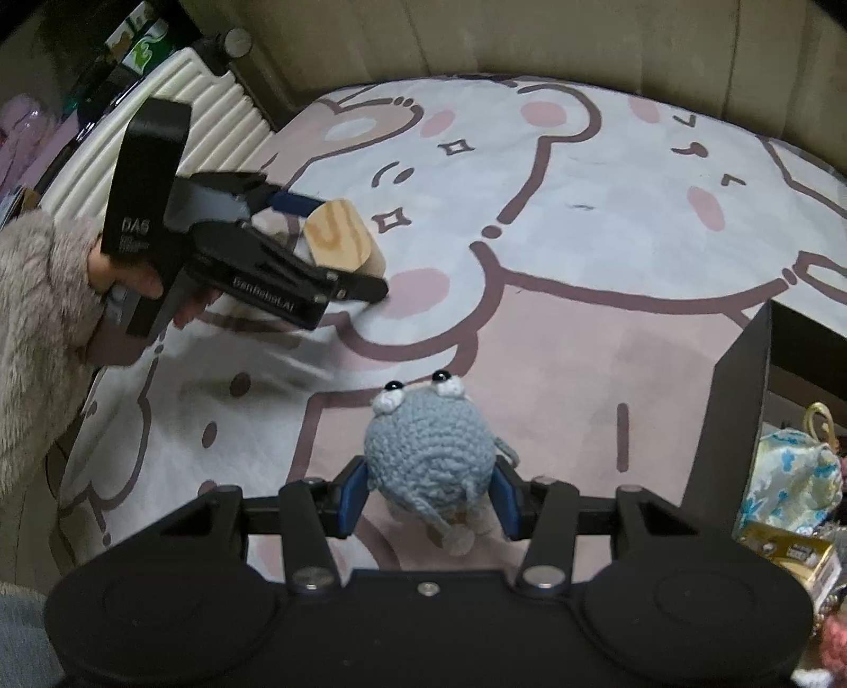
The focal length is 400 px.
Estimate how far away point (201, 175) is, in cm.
21.9
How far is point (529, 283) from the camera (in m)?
0.235
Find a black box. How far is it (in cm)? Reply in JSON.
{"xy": [741, 403], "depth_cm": 12.9}
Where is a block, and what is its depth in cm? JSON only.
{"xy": [339, 238], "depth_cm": 26.5}
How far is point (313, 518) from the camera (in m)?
0.076
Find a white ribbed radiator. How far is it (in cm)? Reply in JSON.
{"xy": [208, 113], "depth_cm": 36.7}
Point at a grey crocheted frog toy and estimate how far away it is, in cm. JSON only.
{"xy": [429, 450], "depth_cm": 11.4}
